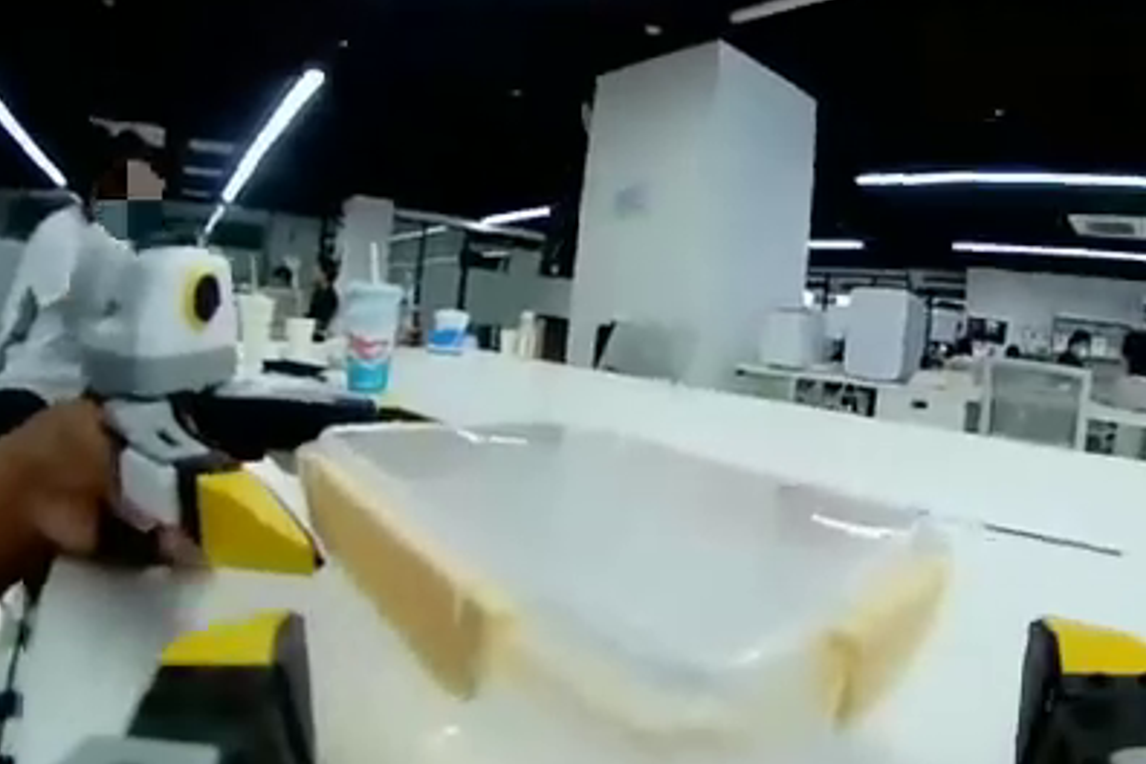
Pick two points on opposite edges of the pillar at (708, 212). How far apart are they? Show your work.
Real span ≈ 120.2 cm
Edge pixels: (583, 201), (808, 222)
Span in pixels = sqrt((808 - 583)^2 + (222 - 201)^2) = 226 px
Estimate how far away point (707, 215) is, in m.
2.687
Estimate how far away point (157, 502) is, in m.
0.141
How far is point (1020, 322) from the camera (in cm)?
475.4
